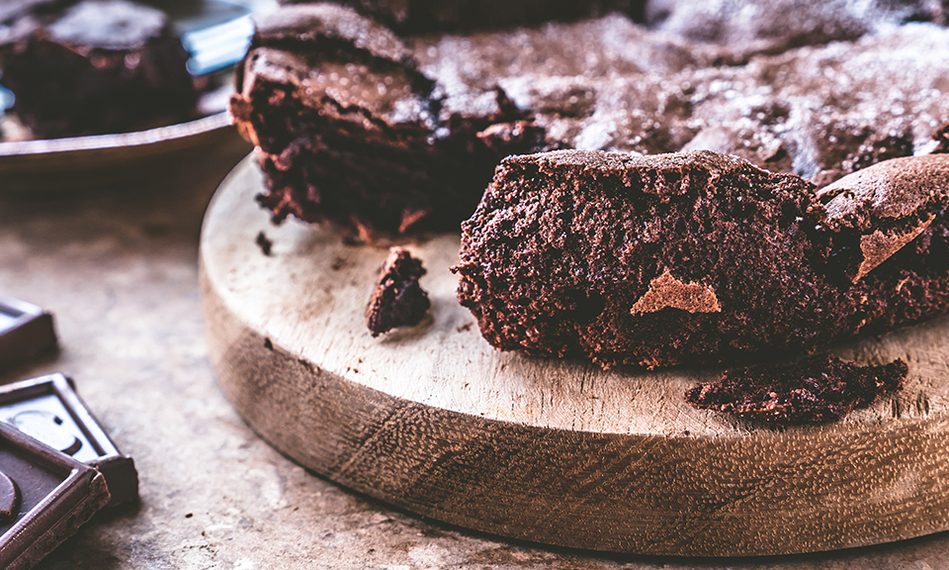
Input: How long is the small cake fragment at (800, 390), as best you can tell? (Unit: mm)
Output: 40 millimetres
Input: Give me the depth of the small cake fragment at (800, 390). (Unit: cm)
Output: 20.1 centimetres
